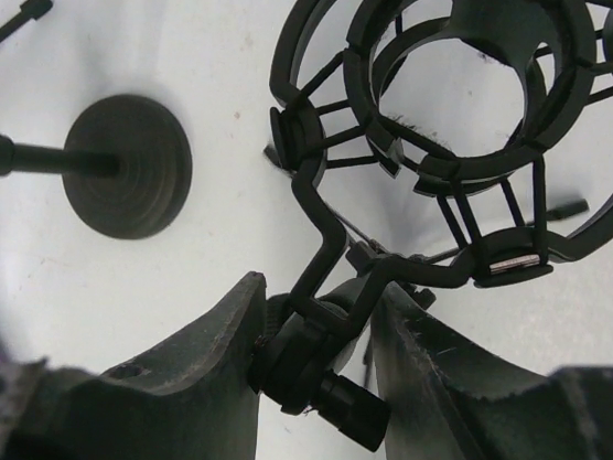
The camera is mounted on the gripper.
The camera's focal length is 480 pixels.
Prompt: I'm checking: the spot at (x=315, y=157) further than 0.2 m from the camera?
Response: No

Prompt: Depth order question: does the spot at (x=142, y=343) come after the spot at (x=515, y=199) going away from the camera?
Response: Yes

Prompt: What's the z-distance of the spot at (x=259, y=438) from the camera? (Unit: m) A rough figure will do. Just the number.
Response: 0.35

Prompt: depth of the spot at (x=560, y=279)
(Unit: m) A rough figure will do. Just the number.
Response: 0.28

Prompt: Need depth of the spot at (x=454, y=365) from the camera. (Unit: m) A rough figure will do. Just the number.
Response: 0.08

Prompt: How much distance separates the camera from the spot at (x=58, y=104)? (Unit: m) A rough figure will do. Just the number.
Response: 0.39

